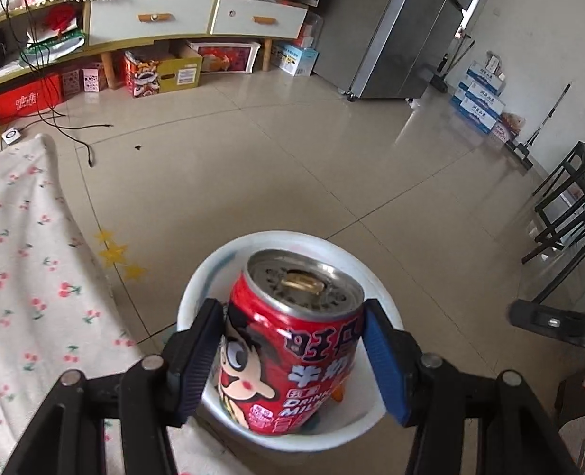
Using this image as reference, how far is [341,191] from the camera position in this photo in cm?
83.9

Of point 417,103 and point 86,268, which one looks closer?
point 86,268

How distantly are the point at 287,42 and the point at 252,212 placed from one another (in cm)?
111.1

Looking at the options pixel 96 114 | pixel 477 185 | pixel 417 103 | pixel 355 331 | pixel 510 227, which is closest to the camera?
pixel 355 331

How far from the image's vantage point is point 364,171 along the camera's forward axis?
949 mm

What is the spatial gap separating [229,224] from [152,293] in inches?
9.13

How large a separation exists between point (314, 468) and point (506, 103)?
3.34m

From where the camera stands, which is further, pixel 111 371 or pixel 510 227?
pixel 510 227

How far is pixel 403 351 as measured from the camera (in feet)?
0.26

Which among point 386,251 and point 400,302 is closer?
point 400,302

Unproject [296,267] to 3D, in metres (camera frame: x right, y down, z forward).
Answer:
(0.001, 0.012, 0.120)

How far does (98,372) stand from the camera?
13.6cm

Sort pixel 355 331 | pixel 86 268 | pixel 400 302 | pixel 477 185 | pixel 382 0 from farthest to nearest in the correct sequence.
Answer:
pixel 477 185
pixel 382 0
pixel 400 302
pixel 86 268
pixel 355 331

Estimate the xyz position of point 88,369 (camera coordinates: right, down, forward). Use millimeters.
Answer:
(-125, 82, 134)

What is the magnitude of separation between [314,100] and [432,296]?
0.96m

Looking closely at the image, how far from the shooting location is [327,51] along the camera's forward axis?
1275 millimetres

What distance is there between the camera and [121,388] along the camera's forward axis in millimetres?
59

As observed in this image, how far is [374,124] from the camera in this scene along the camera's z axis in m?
1.24

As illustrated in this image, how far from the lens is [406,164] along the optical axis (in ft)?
3.59

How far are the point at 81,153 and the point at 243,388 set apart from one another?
2.658 feet

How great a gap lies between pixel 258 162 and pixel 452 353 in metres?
0.73

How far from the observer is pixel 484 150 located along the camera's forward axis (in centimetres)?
174.9

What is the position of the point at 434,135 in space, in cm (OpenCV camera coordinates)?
(81.5, -58.1, 146.6)
